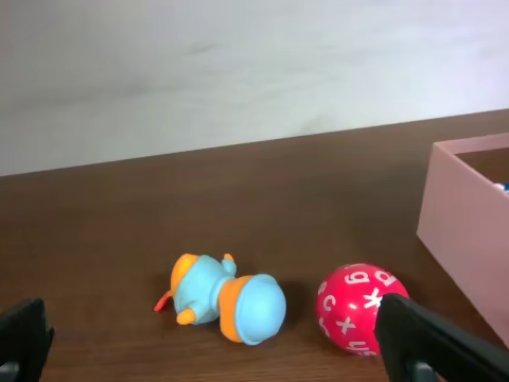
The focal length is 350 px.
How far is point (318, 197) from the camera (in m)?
0.434
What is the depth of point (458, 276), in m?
0.285
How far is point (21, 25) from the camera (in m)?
0.536
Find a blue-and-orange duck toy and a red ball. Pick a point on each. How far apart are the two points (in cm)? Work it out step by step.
Blue-and-orange duck toy: at (244, 300), depth ≈ 25.3 cm
Red ball: at (353, 290), depth ≈ 23.7 cm
Offset across the image ≈ 7.5 cm
Depth offset = 25.3 - 23.7 = 1.6 cm
Distance = √(offset across the image² + depth offset²) = √(7.5² + 1.6²) = 7.7 cm
